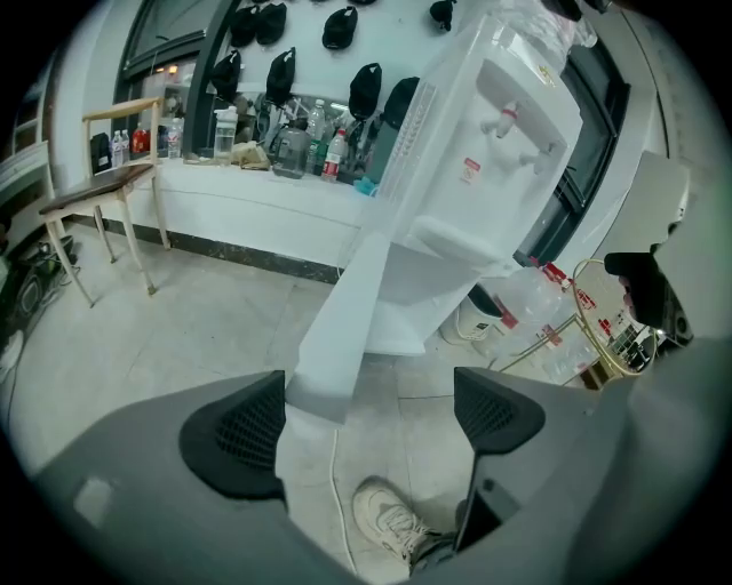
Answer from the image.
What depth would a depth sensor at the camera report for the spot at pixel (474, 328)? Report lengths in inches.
25.4 inches.

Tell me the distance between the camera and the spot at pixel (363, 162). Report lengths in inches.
29.9 inches.

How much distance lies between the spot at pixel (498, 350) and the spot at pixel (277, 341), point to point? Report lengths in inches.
37.0 inches.

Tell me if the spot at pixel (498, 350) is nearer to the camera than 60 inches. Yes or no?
Yes.

